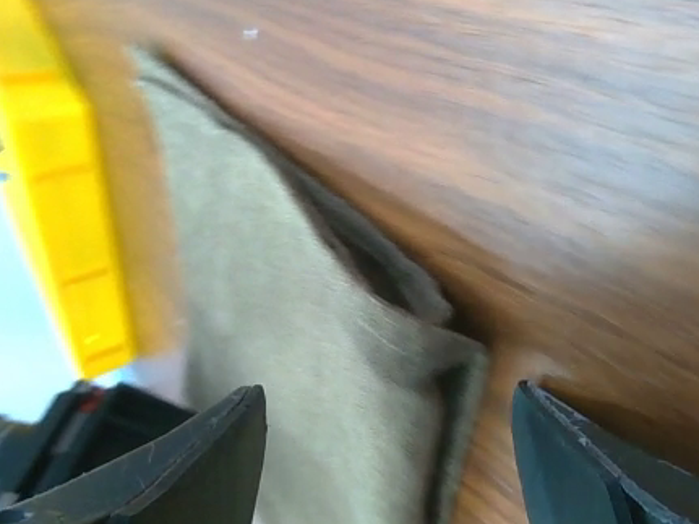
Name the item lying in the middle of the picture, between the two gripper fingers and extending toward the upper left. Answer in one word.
Cloth
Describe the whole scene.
A folded grey-green cloth lies on a brown wood-grain surface, seen close up from a gripper whose two dark fingers show at the bottom. At the left edge is a bright yellow object, with a pale bluish-white area beside it. A black object with a hint of red sits in the lower left, and parts of the image are blurry.
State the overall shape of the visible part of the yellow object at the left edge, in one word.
Elongated
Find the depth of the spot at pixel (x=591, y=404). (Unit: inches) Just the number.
5.1
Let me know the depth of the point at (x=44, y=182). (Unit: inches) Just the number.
19.8
